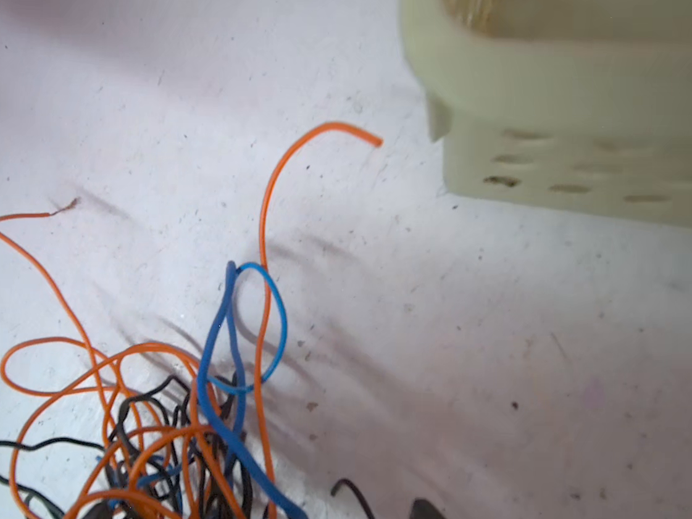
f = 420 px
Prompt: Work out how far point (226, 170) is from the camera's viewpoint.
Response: 16.1 cm

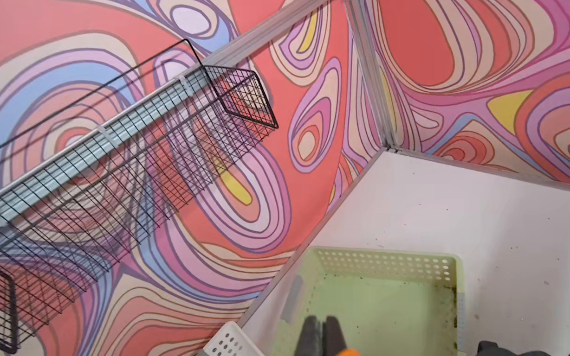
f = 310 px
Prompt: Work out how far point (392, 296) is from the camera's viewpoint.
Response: 58.4 cm

